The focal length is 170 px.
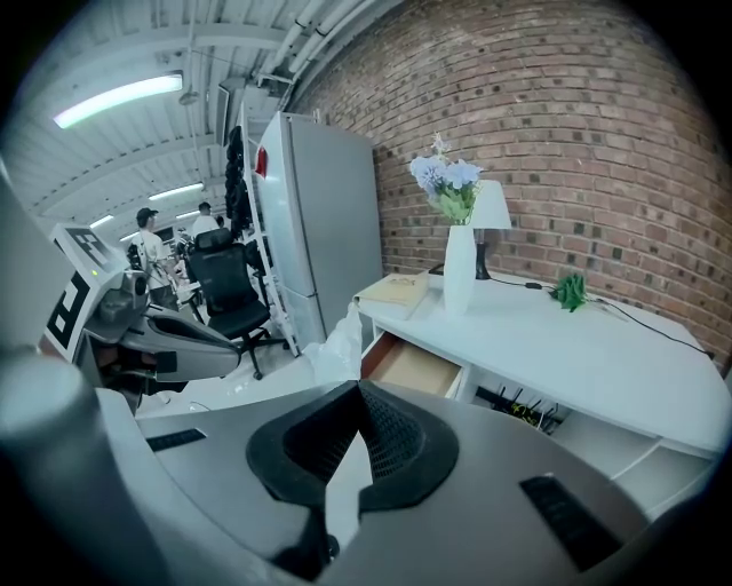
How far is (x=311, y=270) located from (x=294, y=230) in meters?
0.198

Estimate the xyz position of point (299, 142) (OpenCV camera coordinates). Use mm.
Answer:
(-281, -656, 585)

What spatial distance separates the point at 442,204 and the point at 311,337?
0.926 metres

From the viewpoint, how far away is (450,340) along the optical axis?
0.328m

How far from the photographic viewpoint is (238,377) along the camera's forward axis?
115.8cm

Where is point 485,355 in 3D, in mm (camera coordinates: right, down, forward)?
(225, 115, 272)

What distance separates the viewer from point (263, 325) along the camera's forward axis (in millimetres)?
1844

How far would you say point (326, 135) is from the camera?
652 mm

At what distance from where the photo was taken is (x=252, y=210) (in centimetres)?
94.4

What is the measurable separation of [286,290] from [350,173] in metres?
0.774

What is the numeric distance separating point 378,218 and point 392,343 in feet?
2.450

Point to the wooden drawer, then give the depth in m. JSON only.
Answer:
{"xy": [418, 367], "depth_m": 0.544}

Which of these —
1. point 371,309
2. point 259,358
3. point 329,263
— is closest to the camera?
point 371,309

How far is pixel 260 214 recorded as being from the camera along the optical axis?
0.981 meters

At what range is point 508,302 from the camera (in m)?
0.425

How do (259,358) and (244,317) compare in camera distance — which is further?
(259,358)

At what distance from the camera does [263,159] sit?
660 millimetres

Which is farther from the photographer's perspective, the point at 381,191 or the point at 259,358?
the point at 259,358
